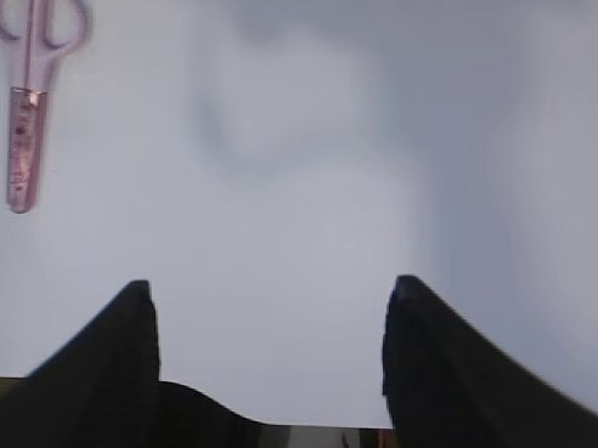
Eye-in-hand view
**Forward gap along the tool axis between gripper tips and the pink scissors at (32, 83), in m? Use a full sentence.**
Along the gripper's pointing direction, the pink scissors at (32, 83) lies ahead of the fingertips by 0.20 m.

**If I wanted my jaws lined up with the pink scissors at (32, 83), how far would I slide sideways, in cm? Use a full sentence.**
Relative to the jaws, the side-to-side position of the pink scissors at (32, 83) is 12 cm to the left.

